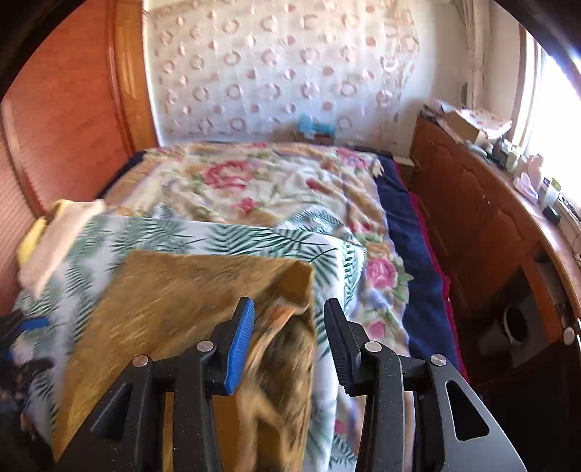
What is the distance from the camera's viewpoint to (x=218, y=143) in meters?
1.20

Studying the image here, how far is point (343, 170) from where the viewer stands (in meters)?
0.98

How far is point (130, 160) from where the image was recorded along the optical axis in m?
0.98

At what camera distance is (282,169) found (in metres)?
0.98

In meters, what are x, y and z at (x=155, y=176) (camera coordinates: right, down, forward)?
(-0.643, -0.330, 0.893)

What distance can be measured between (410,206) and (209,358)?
0.94m

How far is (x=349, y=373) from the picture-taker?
0.06 metres

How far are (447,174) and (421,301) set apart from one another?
1094 millimetres

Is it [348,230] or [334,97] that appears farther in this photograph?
[334,97]

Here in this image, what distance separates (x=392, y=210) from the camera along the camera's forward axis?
81.5 cm

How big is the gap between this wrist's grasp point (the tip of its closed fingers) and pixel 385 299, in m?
0.51

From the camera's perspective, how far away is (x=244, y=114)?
1.65m

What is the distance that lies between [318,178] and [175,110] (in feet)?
5.47

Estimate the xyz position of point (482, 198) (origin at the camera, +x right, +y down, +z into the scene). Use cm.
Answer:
(100.1, -25.3, 86.3)

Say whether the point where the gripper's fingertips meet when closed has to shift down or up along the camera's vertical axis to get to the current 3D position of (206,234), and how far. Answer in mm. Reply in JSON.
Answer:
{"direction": "up", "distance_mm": 52}

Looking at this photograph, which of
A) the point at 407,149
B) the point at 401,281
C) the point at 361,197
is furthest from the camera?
the point at 407,149

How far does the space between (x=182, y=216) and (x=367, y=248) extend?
0.62 metres

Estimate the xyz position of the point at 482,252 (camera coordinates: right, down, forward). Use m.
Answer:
(0.974, 0.027, 0.864)

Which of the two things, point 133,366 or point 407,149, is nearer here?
point 133,366

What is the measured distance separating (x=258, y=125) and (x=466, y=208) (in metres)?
1.67

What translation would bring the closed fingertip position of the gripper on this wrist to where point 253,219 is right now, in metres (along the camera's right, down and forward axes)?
(-0.124, -0.124, 0.577)

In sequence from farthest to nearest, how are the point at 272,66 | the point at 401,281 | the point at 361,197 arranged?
the point at 272,66, the point at 361,197, the point at 401,281

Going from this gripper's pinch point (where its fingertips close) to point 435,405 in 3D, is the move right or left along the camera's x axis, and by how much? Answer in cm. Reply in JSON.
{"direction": "right", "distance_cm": 4.0}

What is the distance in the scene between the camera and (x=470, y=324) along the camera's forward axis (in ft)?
2.88

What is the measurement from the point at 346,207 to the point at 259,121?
53.67 inches

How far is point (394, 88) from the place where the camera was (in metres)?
1.31

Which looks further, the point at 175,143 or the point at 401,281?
the point at 175,143
